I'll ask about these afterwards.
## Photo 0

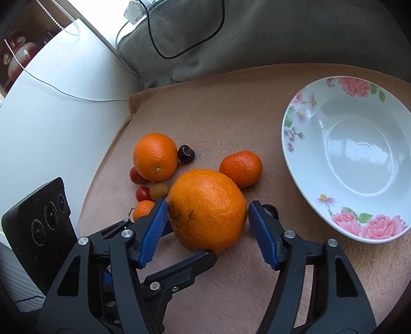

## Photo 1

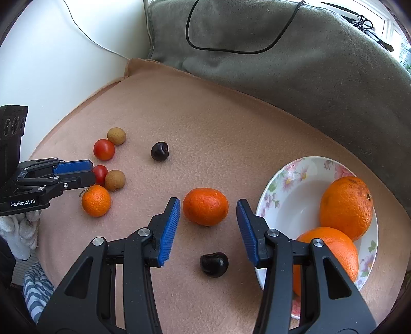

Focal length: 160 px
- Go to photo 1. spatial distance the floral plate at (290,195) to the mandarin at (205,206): 9 centimeters
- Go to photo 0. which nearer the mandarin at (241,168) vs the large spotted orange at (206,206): the large spotted orange
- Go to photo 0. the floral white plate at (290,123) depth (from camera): 13 centimeters
